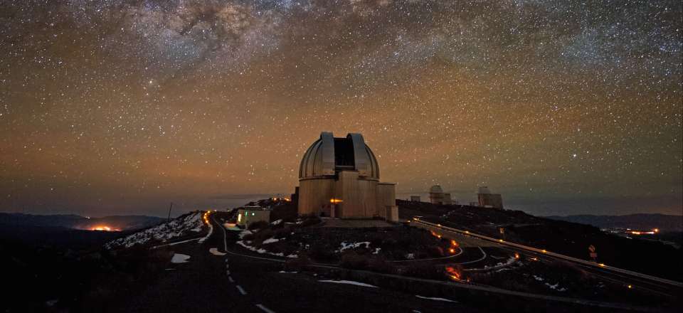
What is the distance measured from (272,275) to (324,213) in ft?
83.8

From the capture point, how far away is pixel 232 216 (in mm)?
58719

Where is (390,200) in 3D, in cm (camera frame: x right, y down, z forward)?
(628, 564, 4006)

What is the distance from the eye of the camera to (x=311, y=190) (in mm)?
37906

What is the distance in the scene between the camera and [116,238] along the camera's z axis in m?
59.3

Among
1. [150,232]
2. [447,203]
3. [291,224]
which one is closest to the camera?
[291,224]

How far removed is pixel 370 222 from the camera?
3209cm

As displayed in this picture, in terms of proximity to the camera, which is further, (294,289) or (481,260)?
(481,260)

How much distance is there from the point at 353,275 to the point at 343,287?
1933 mm

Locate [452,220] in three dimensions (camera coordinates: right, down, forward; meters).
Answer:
(17.85, 10.27, 50.16)

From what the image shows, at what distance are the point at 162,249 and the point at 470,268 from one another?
1926 cm

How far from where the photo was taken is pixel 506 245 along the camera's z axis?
28766 millimetres

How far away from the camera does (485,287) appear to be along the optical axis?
8.50 meters

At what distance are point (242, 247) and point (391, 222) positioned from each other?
1591 centimetres

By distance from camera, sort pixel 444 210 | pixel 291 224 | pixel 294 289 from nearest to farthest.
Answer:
1. pixel 294 289
2. pixel 291 224
3. pixel 444 210

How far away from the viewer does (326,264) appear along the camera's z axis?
53.0 ft

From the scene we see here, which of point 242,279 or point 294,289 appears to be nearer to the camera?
point 294,289

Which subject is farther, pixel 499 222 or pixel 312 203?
pixel 499 222

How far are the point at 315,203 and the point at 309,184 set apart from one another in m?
2.58

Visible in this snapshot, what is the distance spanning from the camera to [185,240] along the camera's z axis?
3150cm

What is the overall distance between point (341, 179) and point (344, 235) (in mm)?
8932

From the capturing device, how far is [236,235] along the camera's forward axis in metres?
34.8

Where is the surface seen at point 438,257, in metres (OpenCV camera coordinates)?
(6.75, 7.05, 21.61)
